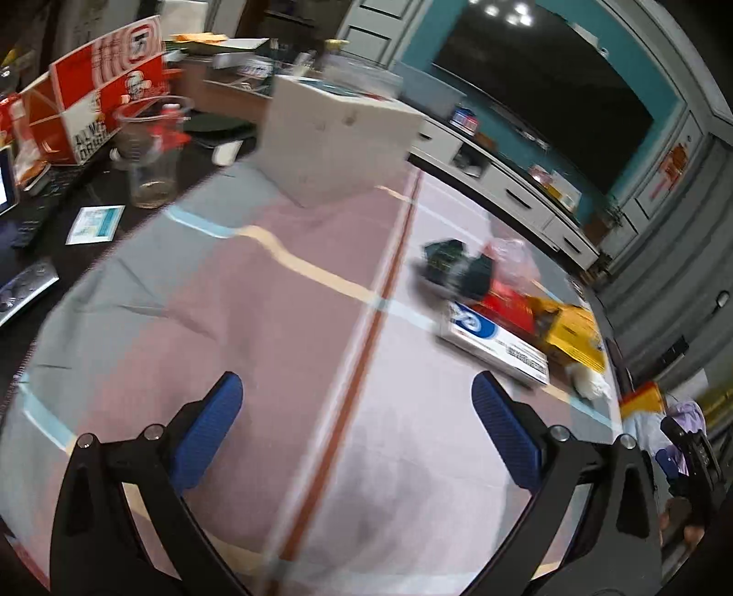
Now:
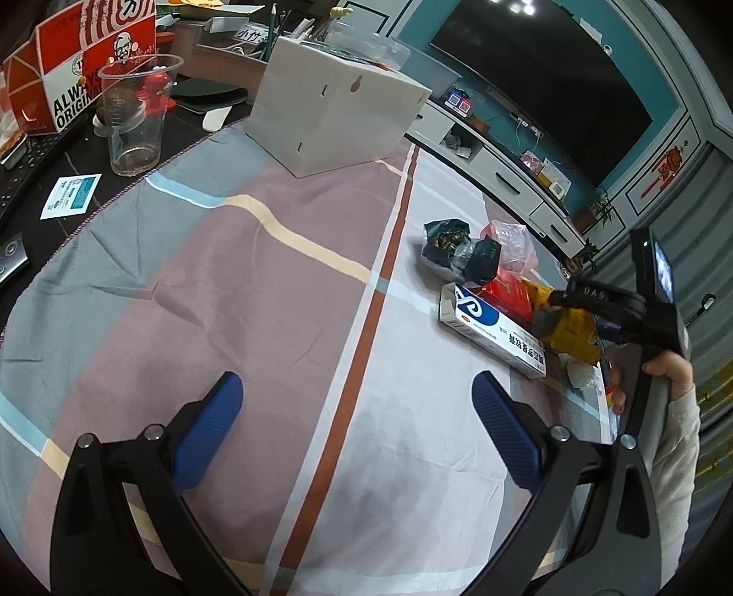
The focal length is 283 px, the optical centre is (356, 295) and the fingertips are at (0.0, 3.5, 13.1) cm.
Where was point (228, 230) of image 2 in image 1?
[239, 257]
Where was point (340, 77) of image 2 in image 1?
[335, 112]
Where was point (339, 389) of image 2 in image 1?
[339, 399]
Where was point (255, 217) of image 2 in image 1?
[263, 246]
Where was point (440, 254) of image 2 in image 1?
[436, 274]
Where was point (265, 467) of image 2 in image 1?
[265, 473]
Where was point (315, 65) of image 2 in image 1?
[311, 103]
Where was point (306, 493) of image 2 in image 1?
[306, 497]
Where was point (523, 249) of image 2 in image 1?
[523, 263]
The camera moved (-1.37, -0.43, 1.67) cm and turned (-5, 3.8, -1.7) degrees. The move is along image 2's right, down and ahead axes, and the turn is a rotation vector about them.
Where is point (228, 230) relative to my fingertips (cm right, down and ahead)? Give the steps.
In image 1: (239, 257)
Lens distortion: too large to triangulate
Depth by eye ≈ 16.7 cm
Right of the camera ≈ -8.3 cm
Down from the camera ≈ -4.3 cm
Offset = (right, down, depth) - fingertips = (-8.3, -4.3, 16.7) - (0.0, 3.5, 13.1) = (-8.3, -7.8, 3.6) cm
Between the fingers? no
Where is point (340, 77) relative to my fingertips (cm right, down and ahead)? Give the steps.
In image 1: (335, 112)
Lens distortion: large, but it has little effect on this depth
With the camera's turn undone = (335, 112) rotated by (5, -3.8, 1.7) degrees = (320, 72)
Shift in x = 320 - 340 = -20 px
Pixels from centre = 320 - 356 = -36 px
Depth = (focal length × move right - pixels from centre × move ahead) / shift = (283 × (-1.37) - (-36) × 1.67) / (-20) = (-387.71 - (-60.12)) / (-20) = -327.59 / (-20) = 16.4 cm
Right of the camera ≈ -1.2 cm
Down from the camera ≈ -16.3 cm
Offset = (right, down, depth) - fingertips = (-1.2, -16.3, 16.4) - (0.0, 3.5, 13.1) = (-1.2, -19.8, 3.3) cm
Between the fingers? no
